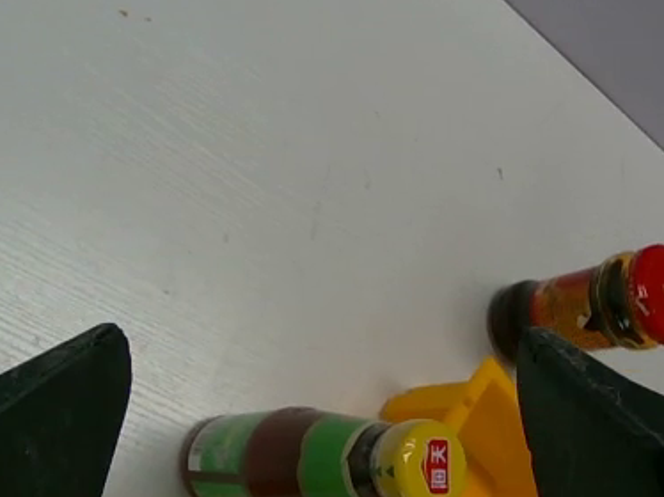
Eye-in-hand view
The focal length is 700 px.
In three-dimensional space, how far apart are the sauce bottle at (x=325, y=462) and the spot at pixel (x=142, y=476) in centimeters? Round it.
approx. 15 cm
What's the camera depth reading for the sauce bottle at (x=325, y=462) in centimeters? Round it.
approx. 27 cm
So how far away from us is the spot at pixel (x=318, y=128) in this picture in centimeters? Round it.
approx. 49 cm
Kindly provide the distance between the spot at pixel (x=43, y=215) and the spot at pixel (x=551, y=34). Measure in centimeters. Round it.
approx. 50 cm
